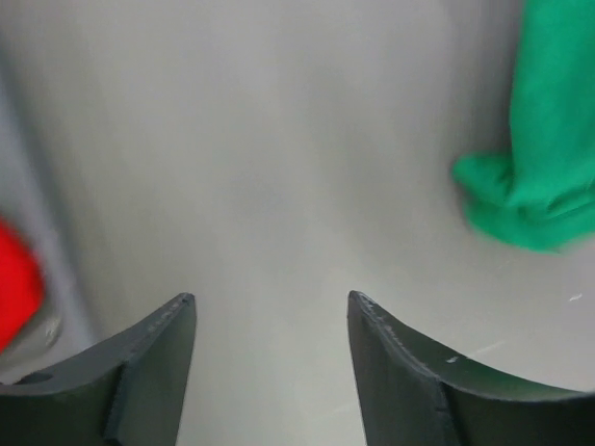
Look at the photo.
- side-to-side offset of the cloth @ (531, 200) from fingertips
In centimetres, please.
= right by 20
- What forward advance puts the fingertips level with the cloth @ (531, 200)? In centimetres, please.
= 14
